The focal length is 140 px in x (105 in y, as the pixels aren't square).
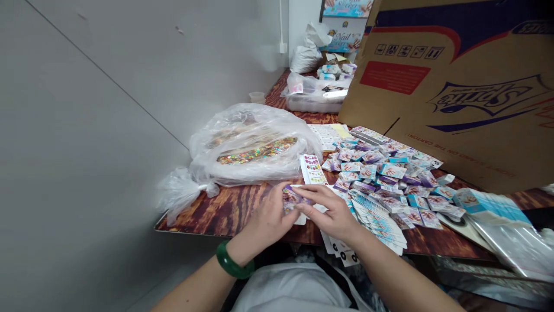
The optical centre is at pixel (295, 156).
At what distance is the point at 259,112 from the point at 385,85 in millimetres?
475

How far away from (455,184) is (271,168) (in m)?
0.643

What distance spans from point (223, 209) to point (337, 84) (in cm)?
105.8

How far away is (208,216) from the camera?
0.367 m

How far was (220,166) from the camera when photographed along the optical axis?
424mm

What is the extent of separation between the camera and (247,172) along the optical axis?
0.408m

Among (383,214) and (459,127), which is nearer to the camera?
(383,214)

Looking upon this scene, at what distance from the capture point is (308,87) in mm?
837

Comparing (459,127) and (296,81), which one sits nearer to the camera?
(459,127)

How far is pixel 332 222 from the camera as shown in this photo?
0.675ft

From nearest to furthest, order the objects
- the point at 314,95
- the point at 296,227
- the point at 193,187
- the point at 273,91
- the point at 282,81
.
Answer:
the point at 296,227
the point at 193,187
the point at 314,95
the point at 273,91
the point at 282,81

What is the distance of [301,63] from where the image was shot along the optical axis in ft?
5.175

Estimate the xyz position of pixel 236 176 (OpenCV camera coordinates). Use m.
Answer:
(-0.173, 0.079, 0.402)

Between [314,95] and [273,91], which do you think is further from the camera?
[273,91]

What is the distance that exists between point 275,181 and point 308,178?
0.111 metres

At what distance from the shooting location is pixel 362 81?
55.7 centimetres

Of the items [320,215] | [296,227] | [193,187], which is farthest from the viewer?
[193,187]

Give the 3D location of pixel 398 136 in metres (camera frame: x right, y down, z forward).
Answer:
(0.432, -0.110, 0.573)

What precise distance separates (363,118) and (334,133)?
16.2 cm

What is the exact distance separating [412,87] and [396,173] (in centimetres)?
37.0

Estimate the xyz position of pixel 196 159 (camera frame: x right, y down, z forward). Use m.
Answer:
(-0.298, 0.014, 0.411)

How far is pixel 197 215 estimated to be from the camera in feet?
1.213

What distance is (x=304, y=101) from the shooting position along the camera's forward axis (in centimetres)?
80.0
